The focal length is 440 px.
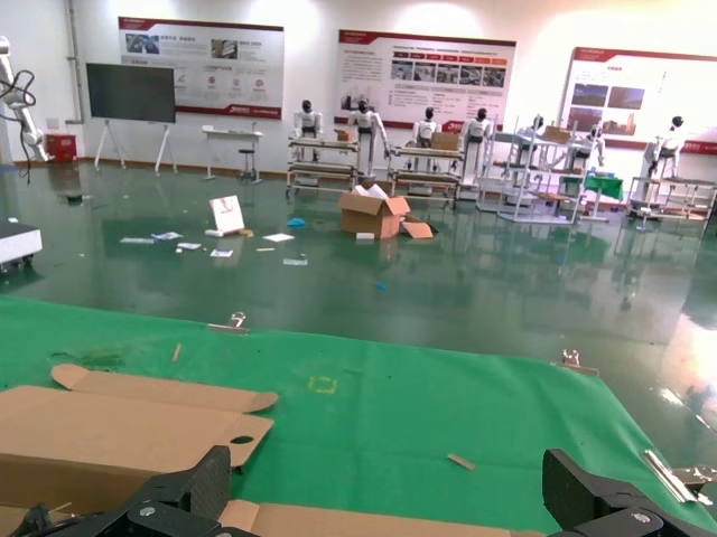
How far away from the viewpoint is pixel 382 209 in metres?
4.061

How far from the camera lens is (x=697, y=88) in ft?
15.298

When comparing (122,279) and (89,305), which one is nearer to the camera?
(89,305)

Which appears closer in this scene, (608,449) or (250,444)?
(250,444)

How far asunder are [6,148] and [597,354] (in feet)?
21.377

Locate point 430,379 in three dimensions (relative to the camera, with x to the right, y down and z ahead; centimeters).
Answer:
(10.6, 16.5, 66.6)

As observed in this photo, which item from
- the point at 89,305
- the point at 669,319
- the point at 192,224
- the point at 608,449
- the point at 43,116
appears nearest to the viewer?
the point at 608,449

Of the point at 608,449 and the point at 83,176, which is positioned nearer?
the point at 608,449

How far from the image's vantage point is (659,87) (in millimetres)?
4735

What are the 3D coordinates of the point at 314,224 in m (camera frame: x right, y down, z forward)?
(-0.504, -0.509, 4.752)

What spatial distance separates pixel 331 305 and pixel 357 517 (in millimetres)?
2387

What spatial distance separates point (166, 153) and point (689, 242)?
661.5 centimetres

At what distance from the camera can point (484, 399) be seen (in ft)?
2.055

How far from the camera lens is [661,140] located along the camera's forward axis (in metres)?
4.824

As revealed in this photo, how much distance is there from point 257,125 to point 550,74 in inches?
149.06

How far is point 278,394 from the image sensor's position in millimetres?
600

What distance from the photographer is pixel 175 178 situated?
236.48 inches

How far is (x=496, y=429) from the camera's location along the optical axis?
56.8cm

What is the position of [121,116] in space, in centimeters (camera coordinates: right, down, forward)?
(-326.0, -210.8, 592.4)

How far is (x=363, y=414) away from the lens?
0.573m

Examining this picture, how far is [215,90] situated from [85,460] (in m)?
6.410

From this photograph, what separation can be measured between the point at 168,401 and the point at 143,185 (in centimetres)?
567.2

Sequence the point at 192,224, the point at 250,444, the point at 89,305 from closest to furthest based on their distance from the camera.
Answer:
the point at 250,444 < the point at 89,305 < the point at 192,224
